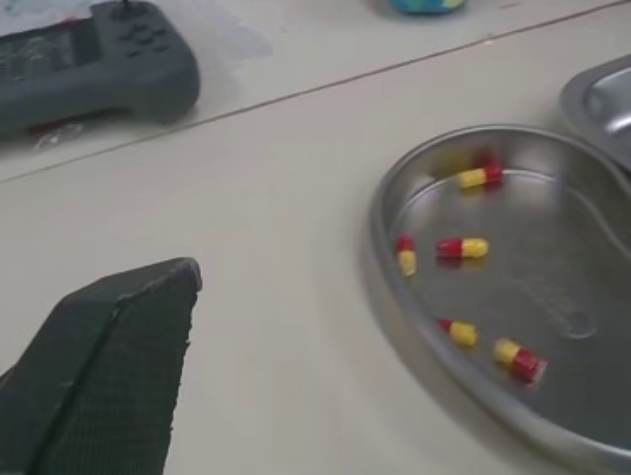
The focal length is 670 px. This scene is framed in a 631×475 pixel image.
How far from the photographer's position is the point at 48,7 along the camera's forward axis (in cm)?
41.3

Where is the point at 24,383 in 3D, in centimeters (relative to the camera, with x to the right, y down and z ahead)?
(-2.8, 1.4, 6.7)

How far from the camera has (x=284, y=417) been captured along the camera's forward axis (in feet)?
0.722

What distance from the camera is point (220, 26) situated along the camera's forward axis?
41.4 centimetres

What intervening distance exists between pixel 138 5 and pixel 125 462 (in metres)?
0.354

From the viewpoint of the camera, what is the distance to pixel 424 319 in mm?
224

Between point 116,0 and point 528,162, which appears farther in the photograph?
point 116,0

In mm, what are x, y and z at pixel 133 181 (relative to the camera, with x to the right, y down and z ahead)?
(-87, -27, 331)

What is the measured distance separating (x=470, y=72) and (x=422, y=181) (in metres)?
0.116

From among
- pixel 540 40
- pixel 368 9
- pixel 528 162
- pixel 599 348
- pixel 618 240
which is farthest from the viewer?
pixel 368 9

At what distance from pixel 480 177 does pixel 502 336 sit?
0.293 feet

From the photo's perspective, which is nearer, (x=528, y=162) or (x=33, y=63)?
(x=528, y=162)

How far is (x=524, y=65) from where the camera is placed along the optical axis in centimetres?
38.0

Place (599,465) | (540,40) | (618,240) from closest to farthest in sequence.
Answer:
(599,465)
(618,240)
(540,40)

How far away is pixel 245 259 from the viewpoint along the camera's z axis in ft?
0.916

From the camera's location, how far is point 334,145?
0.336m

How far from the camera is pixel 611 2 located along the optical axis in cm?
43.5

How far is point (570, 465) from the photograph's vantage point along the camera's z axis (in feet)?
0.641

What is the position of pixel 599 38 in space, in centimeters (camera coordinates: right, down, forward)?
(17.7, -12.4, 39.9)

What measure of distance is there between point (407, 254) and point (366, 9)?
25.2cm

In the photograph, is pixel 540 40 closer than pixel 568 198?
No

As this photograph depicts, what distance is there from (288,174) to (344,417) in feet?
0.454

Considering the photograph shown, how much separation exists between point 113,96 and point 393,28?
0.188 metres
